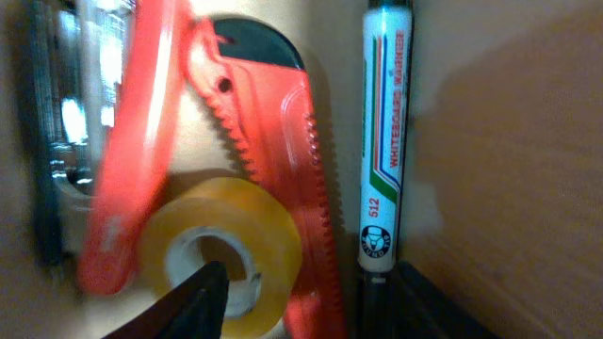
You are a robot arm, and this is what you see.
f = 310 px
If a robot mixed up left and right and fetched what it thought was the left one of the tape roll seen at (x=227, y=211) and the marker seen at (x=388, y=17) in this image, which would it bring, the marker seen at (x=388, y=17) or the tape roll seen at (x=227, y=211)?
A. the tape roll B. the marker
B.
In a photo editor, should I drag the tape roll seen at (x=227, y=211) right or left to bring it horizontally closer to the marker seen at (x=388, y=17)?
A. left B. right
B.
